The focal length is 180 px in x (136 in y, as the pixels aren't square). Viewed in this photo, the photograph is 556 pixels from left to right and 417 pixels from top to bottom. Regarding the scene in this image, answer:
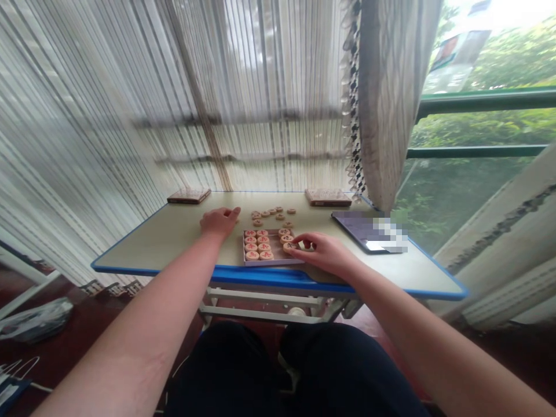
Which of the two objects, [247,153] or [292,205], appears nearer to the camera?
[247,153]

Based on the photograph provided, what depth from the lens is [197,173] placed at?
0.614m

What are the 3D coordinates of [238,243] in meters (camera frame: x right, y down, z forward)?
(-0.091, 0.102, 0.393)

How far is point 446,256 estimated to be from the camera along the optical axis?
866mm

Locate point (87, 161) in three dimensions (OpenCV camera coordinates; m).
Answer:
(-0.610, -0.201, 0.469)

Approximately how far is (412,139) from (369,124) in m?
5.864

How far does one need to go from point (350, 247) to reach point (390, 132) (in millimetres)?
338

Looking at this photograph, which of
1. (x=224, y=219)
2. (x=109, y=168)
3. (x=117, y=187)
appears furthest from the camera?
(x=117, y=187)

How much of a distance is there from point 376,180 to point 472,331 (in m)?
1.153

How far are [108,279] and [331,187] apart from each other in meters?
1.385

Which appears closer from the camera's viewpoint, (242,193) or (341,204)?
(341,204)

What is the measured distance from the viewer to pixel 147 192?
1.897ft

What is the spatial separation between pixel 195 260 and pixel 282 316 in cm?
66.2

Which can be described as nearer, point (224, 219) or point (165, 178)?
point (224, 219)

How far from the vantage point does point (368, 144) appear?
46.3 cm

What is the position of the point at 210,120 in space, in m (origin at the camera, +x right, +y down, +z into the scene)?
(-0.197, -0.336, 0.486)

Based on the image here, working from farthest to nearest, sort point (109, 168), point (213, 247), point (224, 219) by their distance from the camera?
point (109, 168) → point (224, 219) → point (213, 247)

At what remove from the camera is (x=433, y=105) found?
0.548 meters

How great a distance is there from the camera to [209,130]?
0.497 meters

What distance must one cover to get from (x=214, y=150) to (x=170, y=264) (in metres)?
0.464

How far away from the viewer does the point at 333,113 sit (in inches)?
19.64

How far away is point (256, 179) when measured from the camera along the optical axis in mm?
643

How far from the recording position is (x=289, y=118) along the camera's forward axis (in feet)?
1.629
